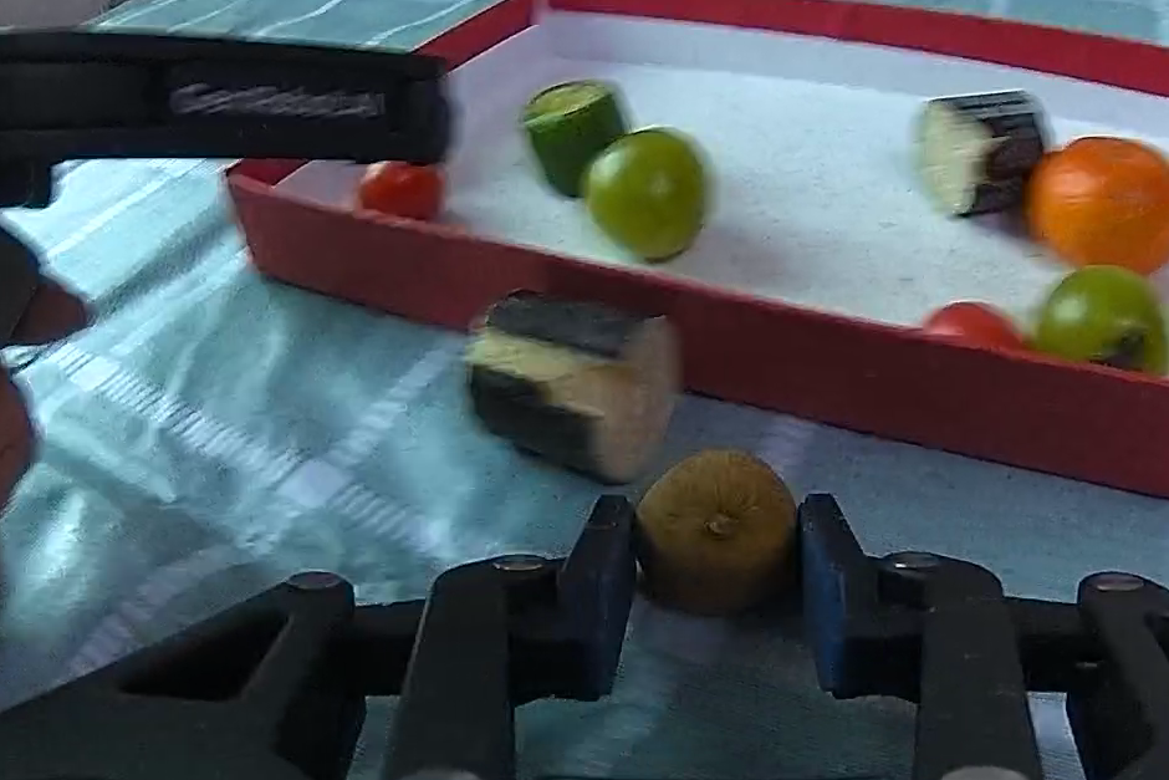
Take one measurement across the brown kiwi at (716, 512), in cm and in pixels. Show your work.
Real size ≈ 2.7 cm
Endpoints: (716, 448), (716, 617)
Size in the image = 617 − 448 = 169 px
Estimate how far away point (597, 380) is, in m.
0.176
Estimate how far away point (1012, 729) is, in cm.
6.4
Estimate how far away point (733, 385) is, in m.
0.202
